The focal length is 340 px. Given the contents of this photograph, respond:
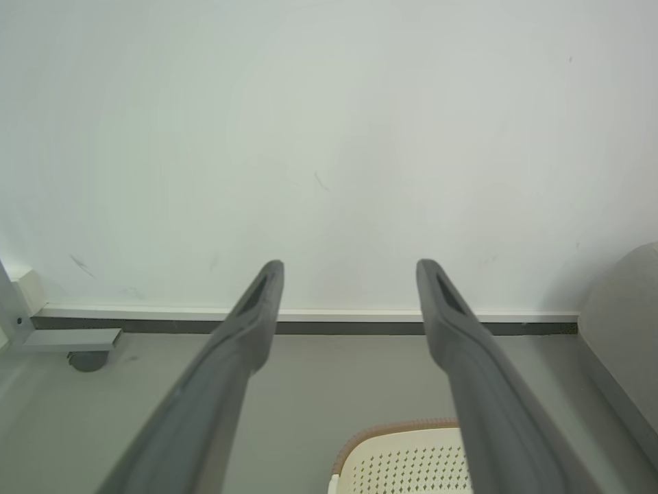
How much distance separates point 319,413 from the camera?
0.583 meters

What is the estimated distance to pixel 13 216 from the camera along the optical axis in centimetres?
59.3

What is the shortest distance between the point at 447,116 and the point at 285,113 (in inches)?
10.35

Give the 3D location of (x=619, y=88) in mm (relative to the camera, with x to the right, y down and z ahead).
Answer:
(487, -268, 524)

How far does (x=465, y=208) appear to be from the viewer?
0.617 metres

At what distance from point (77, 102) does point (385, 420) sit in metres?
0.719

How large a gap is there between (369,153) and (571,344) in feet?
2.142

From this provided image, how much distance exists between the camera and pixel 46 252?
2.056ft

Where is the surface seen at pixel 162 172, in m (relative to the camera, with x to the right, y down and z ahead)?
(-0.276, -0.124, 0.572)

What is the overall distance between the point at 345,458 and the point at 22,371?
2.104 feet

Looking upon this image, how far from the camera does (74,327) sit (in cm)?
67.6

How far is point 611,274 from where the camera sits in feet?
1.894

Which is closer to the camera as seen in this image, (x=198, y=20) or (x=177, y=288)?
(x=198, y=20)

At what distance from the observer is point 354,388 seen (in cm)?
63.0

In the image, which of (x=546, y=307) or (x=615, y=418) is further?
(x=546, y=307)

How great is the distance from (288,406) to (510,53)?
2.268ft

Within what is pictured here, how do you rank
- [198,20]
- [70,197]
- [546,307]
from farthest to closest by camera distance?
[546,307] → [70,197] → [198,20]

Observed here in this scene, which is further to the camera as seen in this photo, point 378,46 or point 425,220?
point 425,220

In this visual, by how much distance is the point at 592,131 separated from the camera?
21.87 inches

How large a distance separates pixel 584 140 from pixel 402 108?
0.335 m

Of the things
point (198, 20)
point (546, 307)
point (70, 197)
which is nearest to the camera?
point (198, 20)

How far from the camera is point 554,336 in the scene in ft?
2.473

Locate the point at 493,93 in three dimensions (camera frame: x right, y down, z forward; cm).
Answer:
(26.4, -24.7, 52.8)
